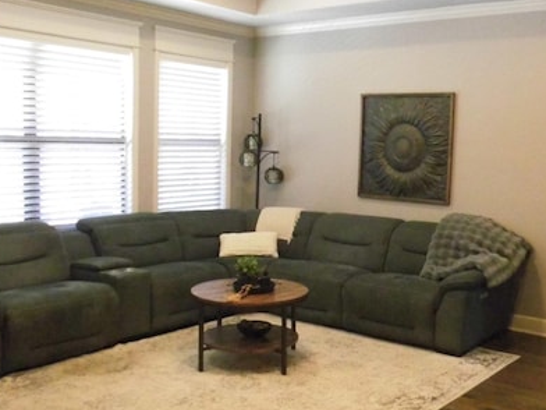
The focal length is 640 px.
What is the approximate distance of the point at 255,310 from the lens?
3.96 m

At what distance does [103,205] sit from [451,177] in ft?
9.74

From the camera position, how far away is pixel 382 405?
3547 millimetres

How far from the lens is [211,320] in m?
5.22

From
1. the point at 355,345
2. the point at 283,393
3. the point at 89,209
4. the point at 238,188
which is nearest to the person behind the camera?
the point at 283,393

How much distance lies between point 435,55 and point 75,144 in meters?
3.07

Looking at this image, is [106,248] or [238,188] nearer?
[106,248]

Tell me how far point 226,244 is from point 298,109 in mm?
1621

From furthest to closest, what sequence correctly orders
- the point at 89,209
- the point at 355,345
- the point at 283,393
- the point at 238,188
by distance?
the point at 238,188, the point at 89,209, the point at 355,345, the point at 283,393

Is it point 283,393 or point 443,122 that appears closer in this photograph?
point 283,393

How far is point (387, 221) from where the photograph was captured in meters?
5.48

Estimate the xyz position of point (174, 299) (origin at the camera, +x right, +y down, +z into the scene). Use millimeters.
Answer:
(-733, 709, 4925)

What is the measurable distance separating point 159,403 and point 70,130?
2.60 m

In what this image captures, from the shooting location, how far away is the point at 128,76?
5641mm

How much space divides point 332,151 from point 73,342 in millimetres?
2970

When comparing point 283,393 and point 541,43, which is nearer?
point 283,393

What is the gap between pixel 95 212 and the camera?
218 inches

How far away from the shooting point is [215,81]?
640 centimetres

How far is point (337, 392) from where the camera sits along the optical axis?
12.2 feet

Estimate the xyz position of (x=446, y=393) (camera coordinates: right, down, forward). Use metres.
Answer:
(1.02, 1.12, 3.70)

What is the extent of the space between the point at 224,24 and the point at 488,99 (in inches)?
105

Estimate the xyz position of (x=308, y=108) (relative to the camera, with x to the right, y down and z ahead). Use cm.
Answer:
(35, -96, 629)

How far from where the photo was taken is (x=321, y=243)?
5.71 metres
